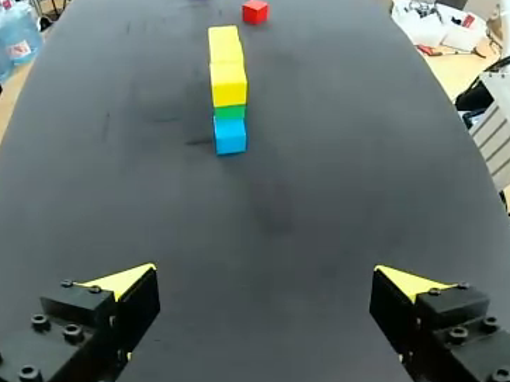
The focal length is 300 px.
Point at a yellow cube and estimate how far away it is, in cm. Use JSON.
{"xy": [226, 75], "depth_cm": 25.6}
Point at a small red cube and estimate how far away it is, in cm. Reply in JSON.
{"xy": [255, 9], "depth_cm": 42.6}
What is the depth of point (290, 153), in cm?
32.5
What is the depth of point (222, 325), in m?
0.228
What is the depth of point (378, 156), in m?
0.331
